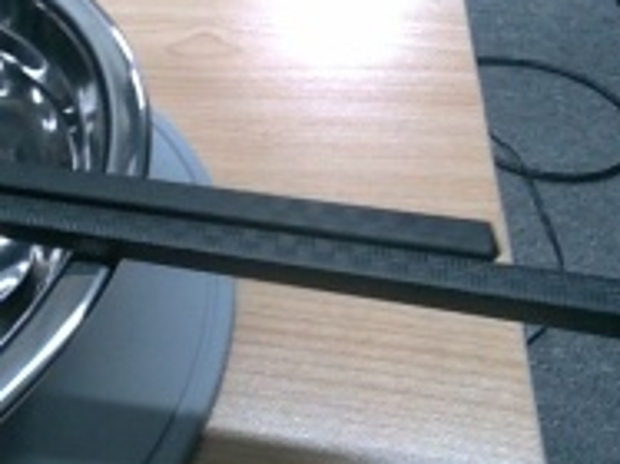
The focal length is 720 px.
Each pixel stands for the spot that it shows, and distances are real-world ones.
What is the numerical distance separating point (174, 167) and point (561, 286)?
0.109 m

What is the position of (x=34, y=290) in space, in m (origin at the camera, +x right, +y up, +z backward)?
(-0.054, -0.011, -0.137)

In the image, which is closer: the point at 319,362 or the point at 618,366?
the point at 319,362

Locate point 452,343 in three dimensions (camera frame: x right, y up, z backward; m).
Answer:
(0.029, -0.023, -0.155)

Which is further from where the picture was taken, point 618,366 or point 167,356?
point 618,366

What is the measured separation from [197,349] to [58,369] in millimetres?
28

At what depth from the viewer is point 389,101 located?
199 millimetres

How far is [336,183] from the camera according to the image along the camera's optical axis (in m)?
0.179

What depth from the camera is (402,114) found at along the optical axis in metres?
0.197

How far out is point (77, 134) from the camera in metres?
0.133

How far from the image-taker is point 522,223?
1019 millimetres

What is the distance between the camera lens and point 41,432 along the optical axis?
13.0 cm

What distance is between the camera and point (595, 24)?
129.9 cm

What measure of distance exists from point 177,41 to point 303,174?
6.3 centimetres

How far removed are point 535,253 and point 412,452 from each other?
89.5 cm

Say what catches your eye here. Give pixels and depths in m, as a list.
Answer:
- grey plate [137,415]: 0.135 m

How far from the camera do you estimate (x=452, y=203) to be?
179 mm
